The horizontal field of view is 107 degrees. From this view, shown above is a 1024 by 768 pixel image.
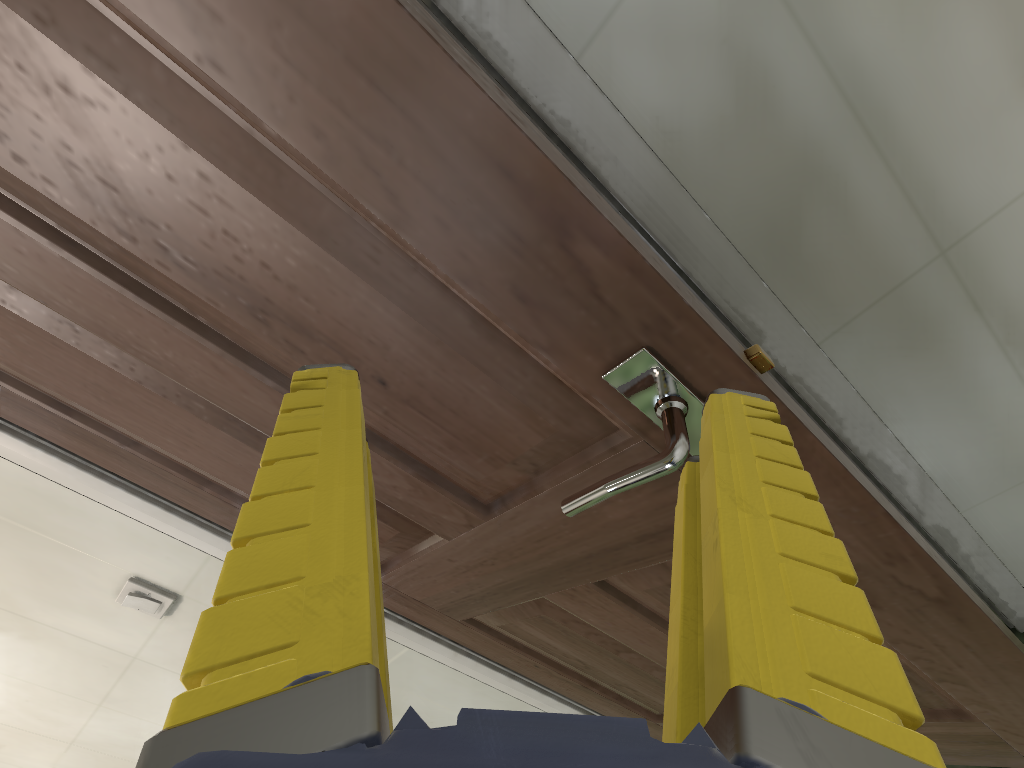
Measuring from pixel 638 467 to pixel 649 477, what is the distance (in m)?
0.01

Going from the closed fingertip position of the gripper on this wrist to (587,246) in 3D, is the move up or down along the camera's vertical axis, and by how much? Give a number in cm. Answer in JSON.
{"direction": "up", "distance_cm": 10.5}

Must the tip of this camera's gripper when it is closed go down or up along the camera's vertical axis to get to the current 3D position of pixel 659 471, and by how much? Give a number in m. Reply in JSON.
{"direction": "down", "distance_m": 0.047}

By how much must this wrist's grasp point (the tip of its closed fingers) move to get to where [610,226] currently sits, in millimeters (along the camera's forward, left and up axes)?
(92, -55, 114)

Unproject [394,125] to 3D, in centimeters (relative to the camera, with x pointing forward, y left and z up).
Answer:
(22.7, 6.9, 15.3)

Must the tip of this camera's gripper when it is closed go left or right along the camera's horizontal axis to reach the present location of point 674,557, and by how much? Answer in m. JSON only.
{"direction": "right", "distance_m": 0.044}

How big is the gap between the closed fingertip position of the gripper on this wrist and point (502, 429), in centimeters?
23.4

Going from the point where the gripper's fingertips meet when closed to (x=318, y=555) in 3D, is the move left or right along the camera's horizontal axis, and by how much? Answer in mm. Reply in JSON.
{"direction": "left", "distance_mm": 40}

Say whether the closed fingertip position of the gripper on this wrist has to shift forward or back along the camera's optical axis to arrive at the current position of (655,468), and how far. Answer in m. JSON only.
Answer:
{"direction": "forward", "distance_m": 0.128}

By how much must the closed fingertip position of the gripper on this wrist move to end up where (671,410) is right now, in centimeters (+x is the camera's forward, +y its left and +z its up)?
(15.1, -11.7, -0.5)

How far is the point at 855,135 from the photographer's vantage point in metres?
0.37

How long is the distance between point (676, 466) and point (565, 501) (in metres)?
0.11

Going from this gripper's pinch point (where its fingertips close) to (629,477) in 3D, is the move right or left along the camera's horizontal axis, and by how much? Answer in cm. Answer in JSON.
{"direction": "right", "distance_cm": 8.1}

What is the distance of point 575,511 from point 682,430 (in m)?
0.11

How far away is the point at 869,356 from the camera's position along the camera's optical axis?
1.547 feet

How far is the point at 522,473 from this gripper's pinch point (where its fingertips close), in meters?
0.29

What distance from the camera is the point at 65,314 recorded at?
393mm

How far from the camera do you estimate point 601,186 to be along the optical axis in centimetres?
40.5

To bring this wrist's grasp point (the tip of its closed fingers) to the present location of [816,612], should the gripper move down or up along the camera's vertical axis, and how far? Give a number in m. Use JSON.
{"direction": "down", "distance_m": 0.022}

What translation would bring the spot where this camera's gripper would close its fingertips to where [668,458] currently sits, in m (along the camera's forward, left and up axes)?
(0.123, -0.103, -0.037)
